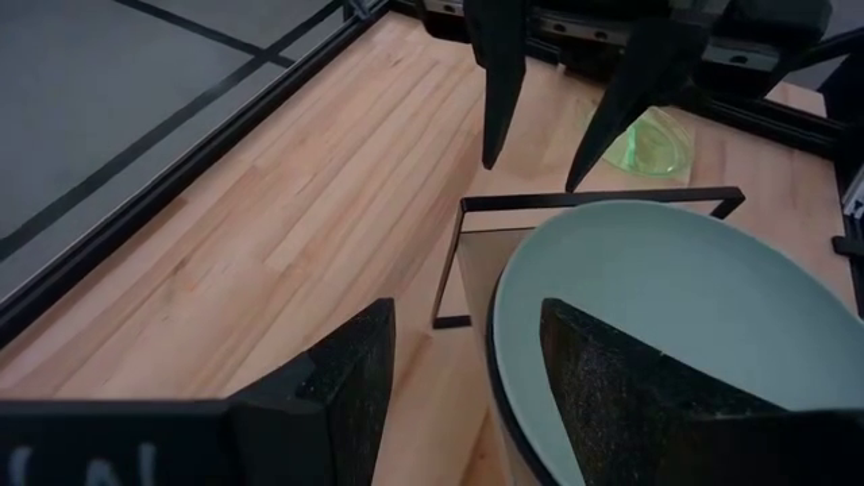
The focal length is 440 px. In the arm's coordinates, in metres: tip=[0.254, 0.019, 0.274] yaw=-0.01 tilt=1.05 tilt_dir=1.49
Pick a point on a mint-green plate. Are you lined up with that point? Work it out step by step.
Mint-green plate: pixel (650, 263)
Spot straight below the gripper: below the image
Offset right in the image ≈ 0.135 m
Offset up in the image ≈ 0.107 m
Image right, in the arm's axes = (cos(yaw), sin(yaw)) = (cos(-0.01), sin(-0.01)) = (1.000, -0.010)
Image up, in the arm's axes = (-sin(yaw), cos(yaw)) = (0.010, 1.000)
Move = offset right × image right + offset up × image up = 0.135 × (1.000, -0.010) + 0.107 × (0.010, 1.000) = (0.136, 0.106) m
New position = tip + move = (0.254, 0.019) + (0.136, 0.106) = (0.390, 0.125) m
Length of the move = √(0.136² + 0.106²) = 0.172 m
Lined up (within 0.02 m)? 0.172 ≥ 0.02, so no
